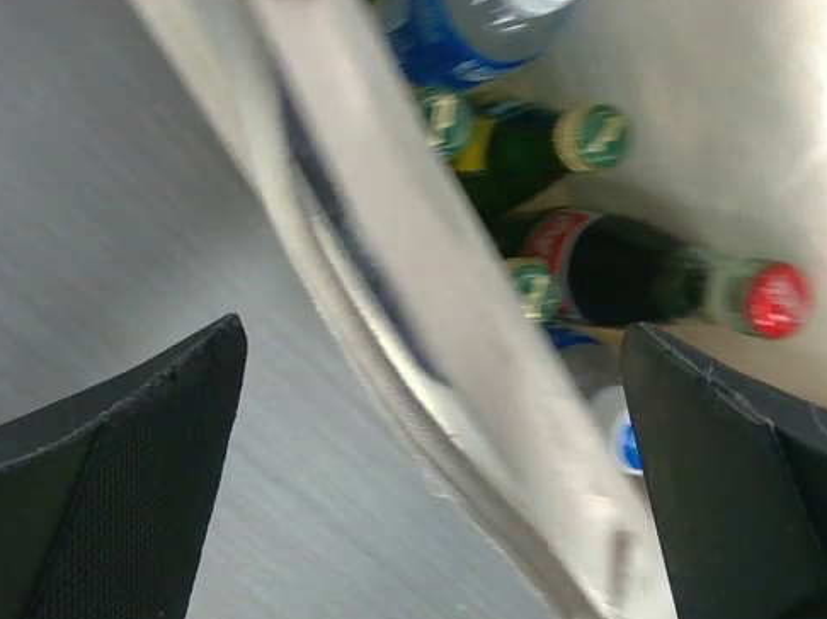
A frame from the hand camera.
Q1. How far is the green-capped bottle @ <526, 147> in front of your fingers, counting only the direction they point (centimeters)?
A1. ~14.3 centimeters.

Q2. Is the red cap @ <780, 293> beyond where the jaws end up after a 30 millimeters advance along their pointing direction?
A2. Yes.

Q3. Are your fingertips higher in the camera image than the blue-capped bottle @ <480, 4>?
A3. No.

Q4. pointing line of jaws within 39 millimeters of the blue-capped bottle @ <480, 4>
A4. Yes.

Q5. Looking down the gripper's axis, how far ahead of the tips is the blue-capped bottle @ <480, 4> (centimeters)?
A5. ~15.3 centimeters.

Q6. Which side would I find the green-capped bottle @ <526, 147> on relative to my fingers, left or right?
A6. Right.

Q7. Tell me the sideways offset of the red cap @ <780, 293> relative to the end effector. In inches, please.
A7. 4.5 inches to the right.

